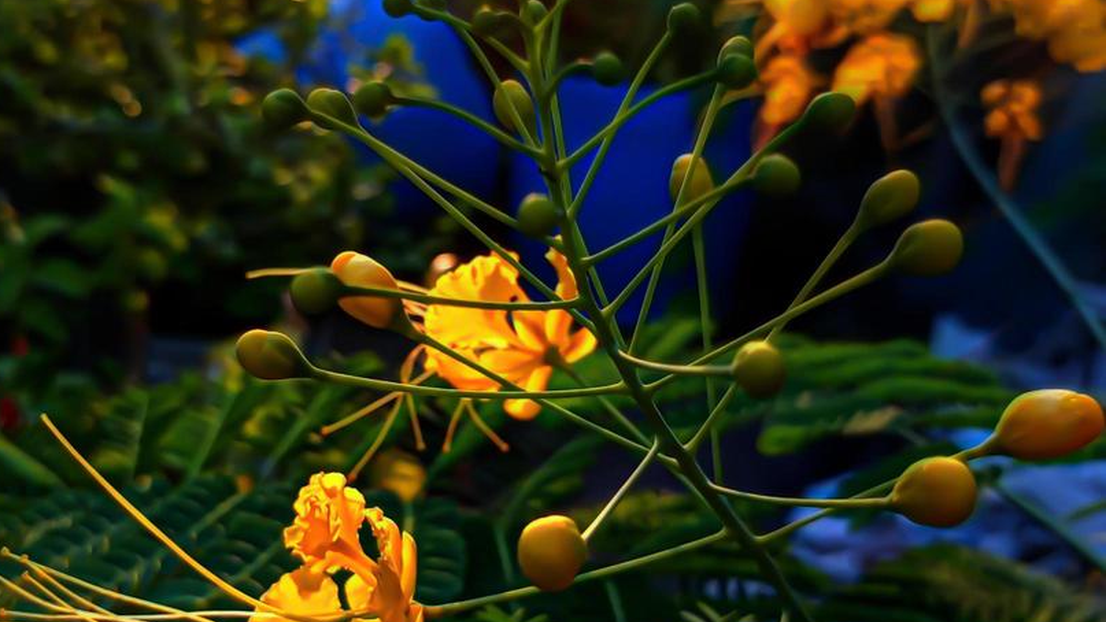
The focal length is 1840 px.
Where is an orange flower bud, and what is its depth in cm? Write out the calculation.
Location: (936, 492)
Opposite edges: (891, 496), (977, 489)
Apparent span = √((977 − 891)² + (496 − 489)²) = 86 px
True span ≈ 1.4 cm
Depth = focal length × true span / apparent span = 1840 × 1.4 / 86 = 30.0 cm
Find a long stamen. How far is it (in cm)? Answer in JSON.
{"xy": [171, 543], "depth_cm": 31.1}
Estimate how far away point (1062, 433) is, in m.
0.30
